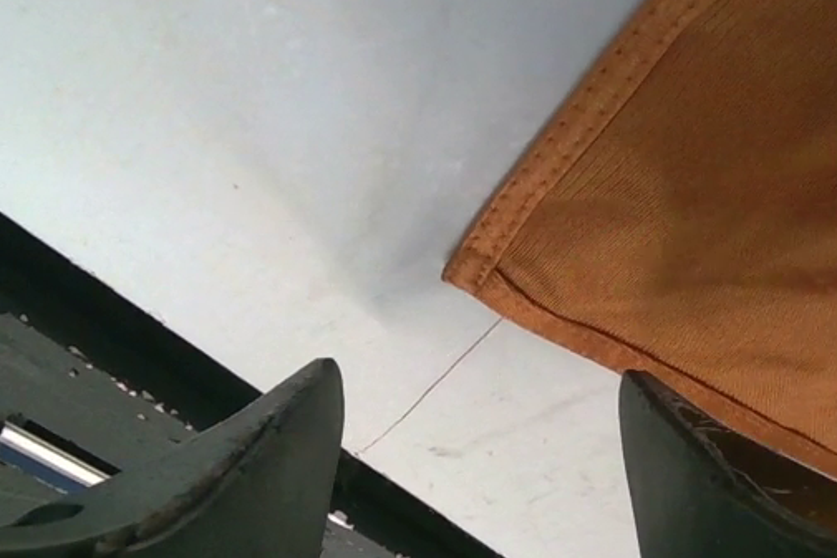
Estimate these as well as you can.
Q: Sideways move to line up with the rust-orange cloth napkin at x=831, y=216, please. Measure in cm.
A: 6.9 right
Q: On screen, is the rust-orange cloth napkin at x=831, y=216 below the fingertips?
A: no
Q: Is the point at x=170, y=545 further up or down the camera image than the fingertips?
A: down
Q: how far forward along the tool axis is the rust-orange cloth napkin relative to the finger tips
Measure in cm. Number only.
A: 1.8
